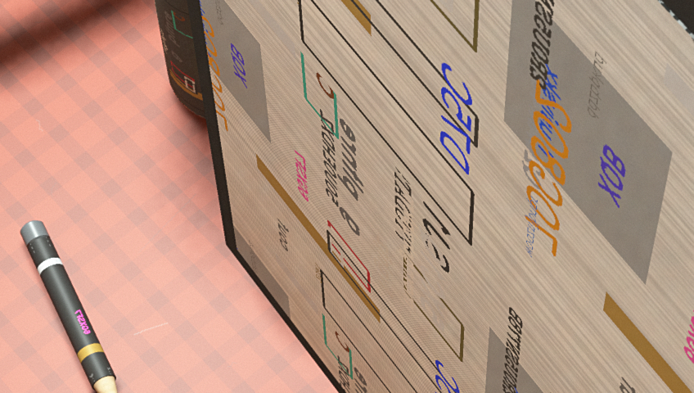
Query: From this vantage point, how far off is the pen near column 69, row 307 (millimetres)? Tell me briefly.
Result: It's roughly 798 mm from the lens.
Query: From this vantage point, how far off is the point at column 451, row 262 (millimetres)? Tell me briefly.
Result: It's roughly 519 mm from the lens.
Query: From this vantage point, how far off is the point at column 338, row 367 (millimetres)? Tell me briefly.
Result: It's roughly 680 mm from the lens.
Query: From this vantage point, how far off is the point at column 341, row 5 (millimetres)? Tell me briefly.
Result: It's roughly 488 mm from the lens.
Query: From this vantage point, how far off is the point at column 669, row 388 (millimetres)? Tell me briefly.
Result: It's roughly 438 mm from the lens.
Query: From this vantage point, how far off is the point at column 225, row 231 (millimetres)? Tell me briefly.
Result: It's roughly 718 mm from the lens.
